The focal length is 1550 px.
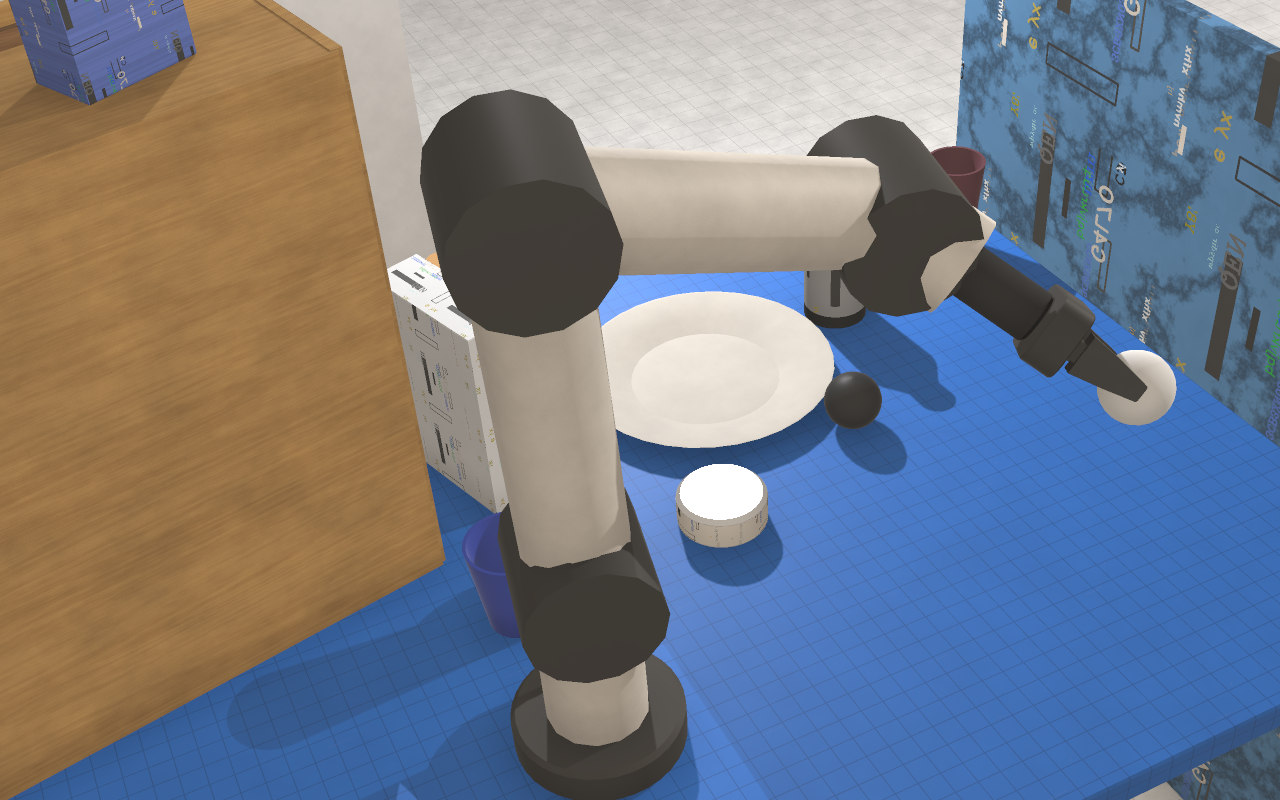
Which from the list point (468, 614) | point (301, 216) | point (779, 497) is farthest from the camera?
point (779, 497)

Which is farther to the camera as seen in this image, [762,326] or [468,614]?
[762,326]

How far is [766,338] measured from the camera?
5.433 ft

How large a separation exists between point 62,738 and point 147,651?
0.095m

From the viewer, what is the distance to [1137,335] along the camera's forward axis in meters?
1.740

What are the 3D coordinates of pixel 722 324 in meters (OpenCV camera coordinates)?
(0.089, -0.082, 1.681)

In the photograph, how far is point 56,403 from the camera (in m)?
1.107

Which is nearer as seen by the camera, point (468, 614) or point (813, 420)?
point (468, 614)

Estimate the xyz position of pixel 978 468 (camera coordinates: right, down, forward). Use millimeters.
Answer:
(323, 65, 1482)

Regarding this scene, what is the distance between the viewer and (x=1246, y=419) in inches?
63.63

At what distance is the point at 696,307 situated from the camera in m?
1.697

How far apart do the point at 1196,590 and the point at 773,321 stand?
1.747 feet

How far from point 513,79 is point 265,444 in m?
2.554

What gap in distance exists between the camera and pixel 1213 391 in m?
1.651

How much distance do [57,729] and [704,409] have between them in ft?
2.218

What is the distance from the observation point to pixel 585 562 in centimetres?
108.3

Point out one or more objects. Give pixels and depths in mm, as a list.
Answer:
- can (722, 505): 1414 mm
- plate (713, 368): 1627 mm

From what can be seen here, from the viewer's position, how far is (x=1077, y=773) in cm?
119.8
